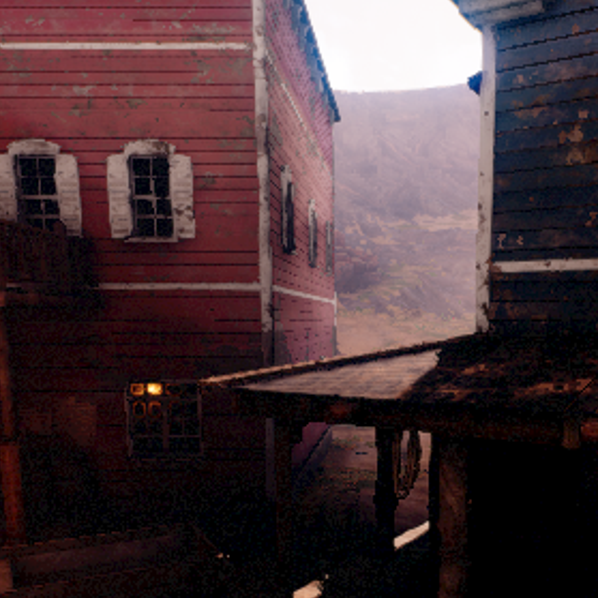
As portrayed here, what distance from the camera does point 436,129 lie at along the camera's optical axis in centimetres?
6950

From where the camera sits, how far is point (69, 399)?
43.8 feet

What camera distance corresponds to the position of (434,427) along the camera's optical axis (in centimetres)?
607

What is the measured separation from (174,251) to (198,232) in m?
0.55

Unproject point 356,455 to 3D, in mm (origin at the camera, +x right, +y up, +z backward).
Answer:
(1946, -5224, -22066)

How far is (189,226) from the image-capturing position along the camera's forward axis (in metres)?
13.0

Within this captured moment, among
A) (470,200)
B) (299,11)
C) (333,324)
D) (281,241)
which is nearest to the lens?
(281,241)

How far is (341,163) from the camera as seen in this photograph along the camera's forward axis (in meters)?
67.5

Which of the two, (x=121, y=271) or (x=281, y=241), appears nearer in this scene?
(x=121, y=271)

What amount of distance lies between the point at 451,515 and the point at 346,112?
225ft

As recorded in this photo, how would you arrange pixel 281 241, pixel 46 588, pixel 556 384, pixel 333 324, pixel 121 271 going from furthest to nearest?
pixel 333 324, pixel 281 241, pixel 121 271, pixel 46 588, pixel 556 384

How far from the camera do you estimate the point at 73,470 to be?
1260 centimetres

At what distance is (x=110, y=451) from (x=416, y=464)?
8332mm

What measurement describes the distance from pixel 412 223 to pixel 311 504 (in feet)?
156

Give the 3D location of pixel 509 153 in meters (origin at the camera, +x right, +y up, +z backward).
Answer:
(2.39, 1.57, -7.91)

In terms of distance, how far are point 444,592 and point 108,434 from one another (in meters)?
8.61

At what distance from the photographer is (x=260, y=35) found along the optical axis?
12979 millimetres

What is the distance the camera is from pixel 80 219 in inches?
525

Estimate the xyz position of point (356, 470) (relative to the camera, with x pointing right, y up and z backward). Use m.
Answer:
(1.74, -5.11, -19.67)

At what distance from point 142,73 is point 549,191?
8.19 metres

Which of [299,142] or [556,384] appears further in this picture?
[299,142]

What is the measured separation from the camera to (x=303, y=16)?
1695 centimetres

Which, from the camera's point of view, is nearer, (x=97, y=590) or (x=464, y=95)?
(x=97, y=590)
